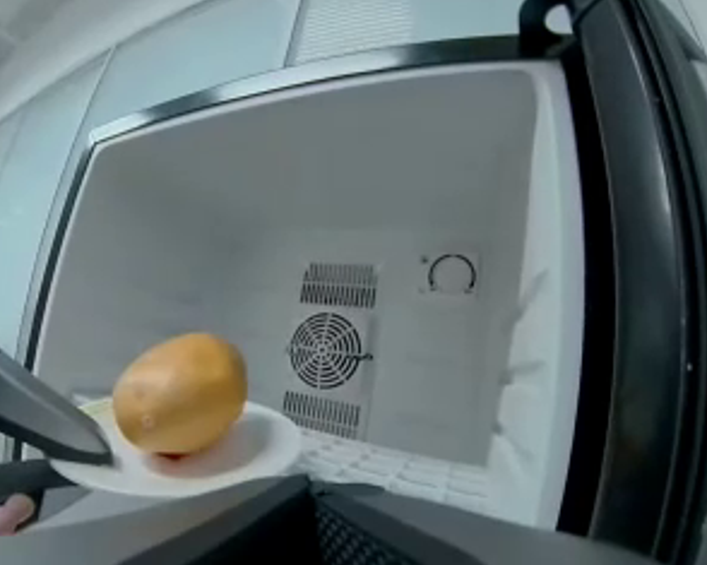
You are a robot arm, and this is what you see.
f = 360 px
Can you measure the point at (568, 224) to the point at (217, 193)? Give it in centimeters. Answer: Roughly 30.5 cm.
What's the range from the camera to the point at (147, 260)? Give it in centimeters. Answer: Roughly 33.6 cm.
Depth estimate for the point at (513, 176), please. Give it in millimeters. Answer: Roughly 231 mm.
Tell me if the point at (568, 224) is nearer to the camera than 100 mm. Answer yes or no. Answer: No.
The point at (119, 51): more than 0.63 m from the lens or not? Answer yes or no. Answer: Yes.
